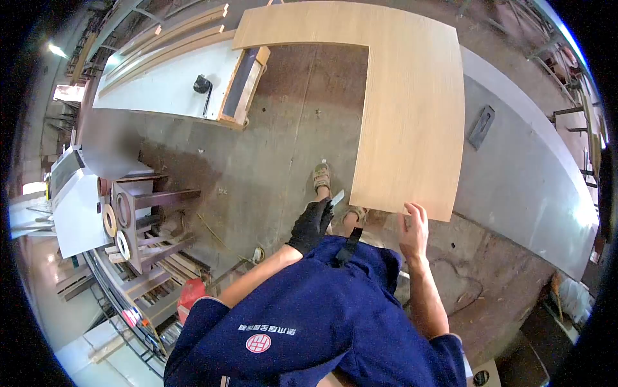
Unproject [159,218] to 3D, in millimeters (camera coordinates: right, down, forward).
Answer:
(-1624, 267, 1656)

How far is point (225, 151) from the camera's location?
150.8cm

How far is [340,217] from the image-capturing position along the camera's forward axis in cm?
134.6

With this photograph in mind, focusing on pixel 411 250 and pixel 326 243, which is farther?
pixel 326 243

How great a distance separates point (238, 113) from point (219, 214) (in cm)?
88.0

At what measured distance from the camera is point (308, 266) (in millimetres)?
400

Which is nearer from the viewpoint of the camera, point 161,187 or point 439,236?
point 439,236

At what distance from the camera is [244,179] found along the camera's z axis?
1.482 metres

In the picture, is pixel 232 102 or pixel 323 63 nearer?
pixel 232 102

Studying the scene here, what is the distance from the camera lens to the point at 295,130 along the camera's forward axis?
1.340 m

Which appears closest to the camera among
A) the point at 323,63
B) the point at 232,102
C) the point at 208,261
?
the point at 232,102

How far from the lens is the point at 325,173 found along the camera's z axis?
130.9 centimetres

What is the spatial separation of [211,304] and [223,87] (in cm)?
65.8

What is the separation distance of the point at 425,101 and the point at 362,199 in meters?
0.349

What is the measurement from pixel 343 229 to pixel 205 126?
1.432 metres

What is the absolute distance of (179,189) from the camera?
1.607m

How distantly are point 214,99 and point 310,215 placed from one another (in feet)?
1.722

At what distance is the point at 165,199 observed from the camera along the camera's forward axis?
5.358 ft

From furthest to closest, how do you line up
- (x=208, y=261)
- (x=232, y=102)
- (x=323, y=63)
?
(x=208, y=261)
(x=323, y=63)
(x=232, y=102)

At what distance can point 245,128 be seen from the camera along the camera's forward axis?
1421 mm

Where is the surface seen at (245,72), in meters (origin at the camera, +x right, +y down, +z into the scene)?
(-0.253, -0.467, 0.633)

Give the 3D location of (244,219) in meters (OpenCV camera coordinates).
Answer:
(-0.539, 0.206, 1.537)

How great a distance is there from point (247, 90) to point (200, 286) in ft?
4.274
